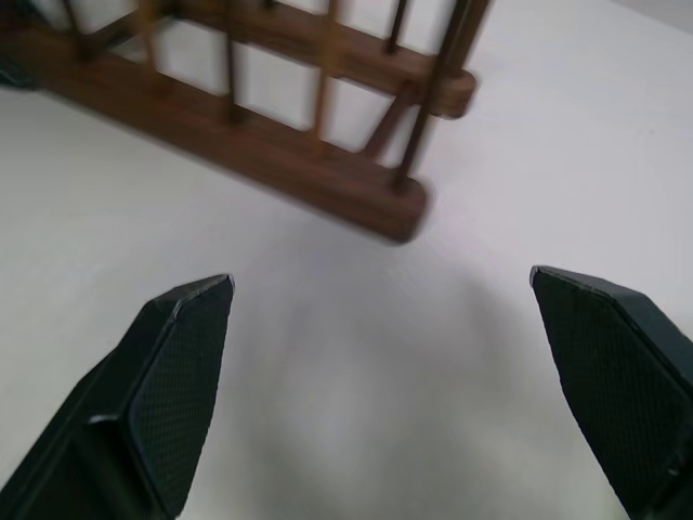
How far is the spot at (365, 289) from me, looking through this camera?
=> Close to 6.3 inches.
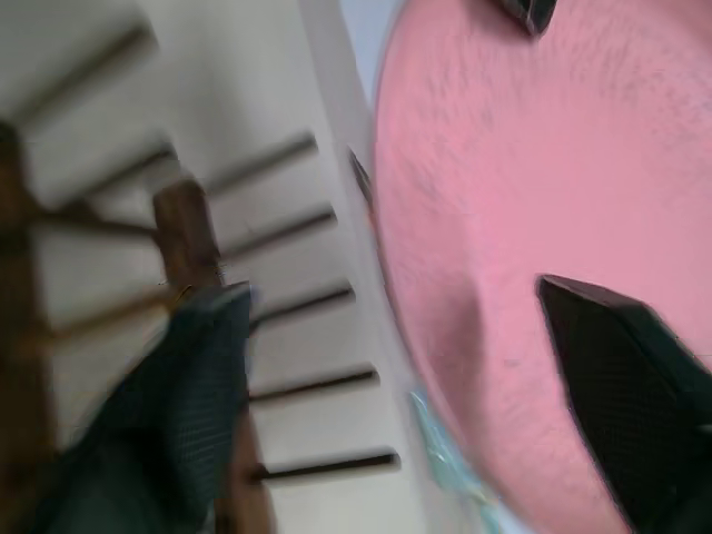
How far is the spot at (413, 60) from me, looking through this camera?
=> Close to 4.7 inches.
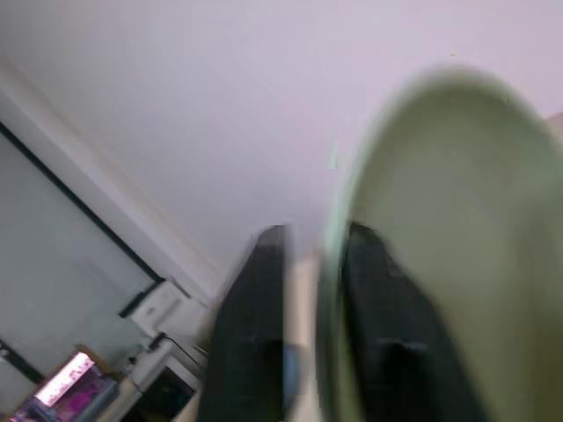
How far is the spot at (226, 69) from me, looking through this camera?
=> Close to 32.3 inches.
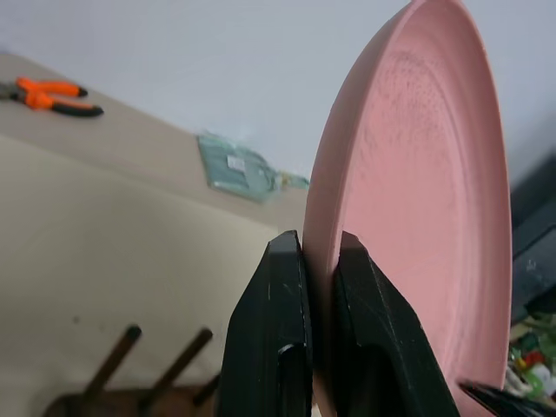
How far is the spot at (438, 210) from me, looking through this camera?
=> Close to 7.6 inches.
